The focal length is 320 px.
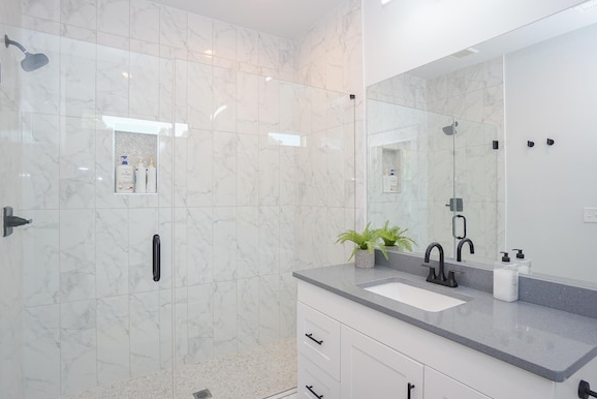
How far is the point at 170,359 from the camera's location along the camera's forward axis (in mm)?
2173

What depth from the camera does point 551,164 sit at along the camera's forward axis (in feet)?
4.31

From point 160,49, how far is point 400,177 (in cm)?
193

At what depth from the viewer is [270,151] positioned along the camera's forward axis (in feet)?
7.95

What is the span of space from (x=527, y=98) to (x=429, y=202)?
69cm

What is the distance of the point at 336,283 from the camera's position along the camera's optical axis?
1.59m

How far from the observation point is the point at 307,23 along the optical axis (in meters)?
2.57

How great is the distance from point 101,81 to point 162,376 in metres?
1.93

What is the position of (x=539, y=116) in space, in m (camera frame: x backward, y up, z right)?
(-1.34, 0.35, 1.01)

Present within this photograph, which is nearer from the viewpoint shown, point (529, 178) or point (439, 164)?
point (529, 178)

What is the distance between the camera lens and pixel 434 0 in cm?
171

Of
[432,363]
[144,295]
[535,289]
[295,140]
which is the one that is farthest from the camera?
[295,140]

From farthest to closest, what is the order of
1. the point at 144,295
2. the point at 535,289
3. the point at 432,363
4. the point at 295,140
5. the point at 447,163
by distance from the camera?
1. the point at 295,140
2. the point at 144,295
3. the point at 447,163
4. the point at 535,289
5. the point at 432,363

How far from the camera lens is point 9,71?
1533mm

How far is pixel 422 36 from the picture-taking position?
1.78 m

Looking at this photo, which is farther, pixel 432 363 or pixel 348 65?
pixel 348 65

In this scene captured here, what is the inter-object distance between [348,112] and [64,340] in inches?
91.6

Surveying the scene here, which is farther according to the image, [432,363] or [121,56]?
[121,56]

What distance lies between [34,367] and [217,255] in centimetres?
119

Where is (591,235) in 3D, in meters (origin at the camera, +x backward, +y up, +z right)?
(-1.21, -0.13, 1.09)

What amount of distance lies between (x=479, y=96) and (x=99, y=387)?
271cm

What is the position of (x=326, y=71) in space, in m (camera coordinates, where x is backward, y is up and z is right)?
(-2.51, 1.01, 0.22)

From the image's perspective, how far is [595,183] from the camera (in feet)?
3.91
